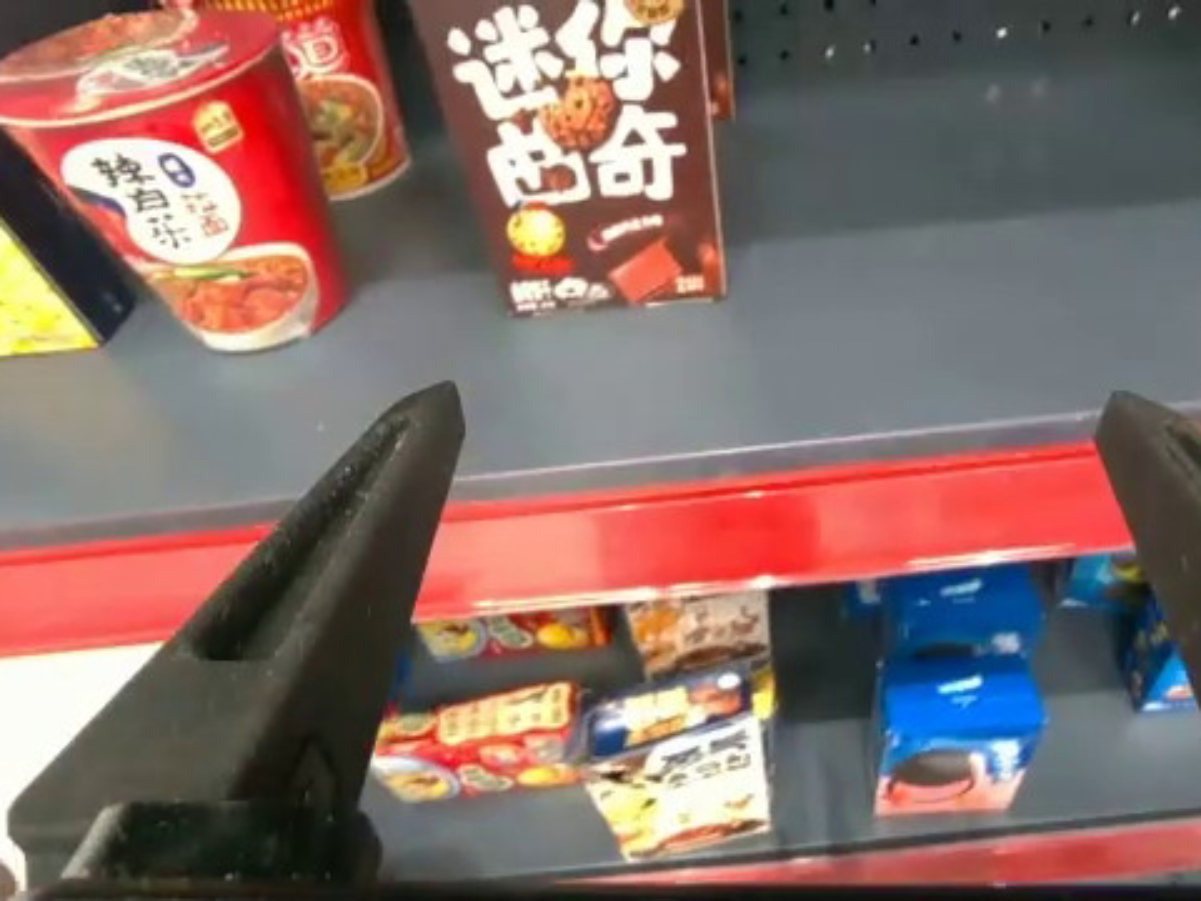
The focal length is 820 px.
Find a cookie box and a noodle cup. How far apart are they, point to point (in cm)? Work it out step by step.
Cookie box: pixel (576, 148), depth ~ 26.3 cm
Noodle cup: pixel (166, 171), depth ~ 25.6 cm
Gap in the image plane ~ 12.9 cm
Depth gap = 26.3 - 25.6 = 0.7 cm
Straight-line distance = sqrt(gap in the image plane**2 + depth gap**2) = sqrt(12.9**2 + 0.7**2) = 12.9 cm
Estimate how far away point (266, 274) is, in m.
0.288
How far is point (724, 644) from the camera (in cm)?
57.4
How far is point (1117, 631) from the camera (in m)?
0.639
